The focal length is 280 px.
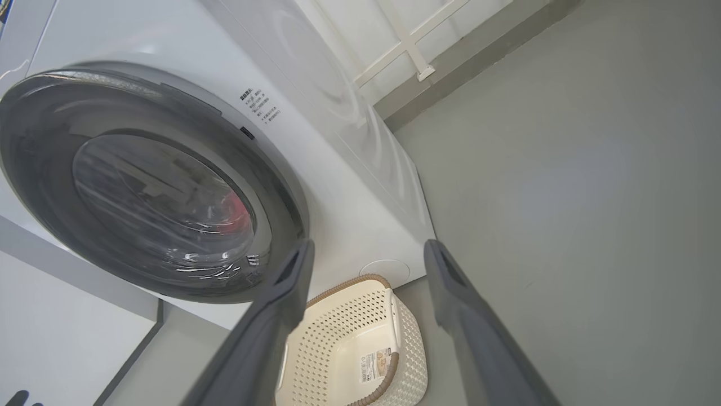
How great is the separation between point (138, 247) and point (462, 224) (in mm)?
649

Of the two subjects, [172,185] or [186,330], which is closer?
[172,185]

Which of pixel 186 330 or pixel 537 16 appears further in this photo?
pixel 186 330

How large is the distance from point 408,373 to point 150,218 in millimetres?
519

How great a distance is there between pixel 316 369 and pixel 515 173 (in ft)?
1.929

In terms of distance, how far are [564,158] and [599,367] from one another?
1.242 ft

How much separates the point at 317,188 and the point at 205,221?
256 millimetres

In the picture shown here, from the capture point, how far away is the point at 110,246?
0.490 meters

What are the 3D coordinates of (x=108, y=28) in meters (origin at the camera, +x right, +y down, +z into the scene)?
(-0.276, -0.189, 0.286)

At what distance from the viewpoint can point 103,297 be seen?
1274 mm

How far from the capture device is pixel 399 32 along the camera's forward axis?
92.3 centimetres

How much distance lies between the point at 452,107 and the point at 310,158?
27.75 inches

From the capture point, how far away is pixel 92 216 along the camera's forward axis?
17.83 inches

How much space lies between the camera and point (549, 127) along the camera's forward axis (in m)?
0.610

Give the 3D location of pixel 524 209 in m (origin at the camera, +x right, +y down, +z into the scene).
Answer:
(0.316, 0.017, 0.527)

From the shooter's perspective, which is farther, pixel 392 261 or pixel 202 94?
pixel 392 261

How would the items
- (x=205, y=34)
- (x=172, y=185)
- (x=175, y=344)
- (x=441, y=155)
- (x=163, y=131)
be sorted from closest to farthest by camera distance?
(x=205, y=34) < (x=163, y=131) < (x=172, y=185) < (x=441, y=155) < (x=175, y=344)

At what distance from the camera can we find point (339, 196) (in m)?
0.427

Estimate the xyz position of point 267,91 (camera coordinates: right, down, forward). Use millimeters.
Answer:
(-112, -132, 328)

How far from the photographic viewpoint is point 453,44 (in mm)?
1031

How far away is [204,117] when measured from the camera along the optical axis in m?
0.316

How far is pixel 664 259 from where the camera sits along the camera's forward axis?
1.125 feet

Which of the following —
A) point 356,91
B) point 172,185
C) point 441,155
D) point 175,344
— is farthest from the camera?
point 175,344
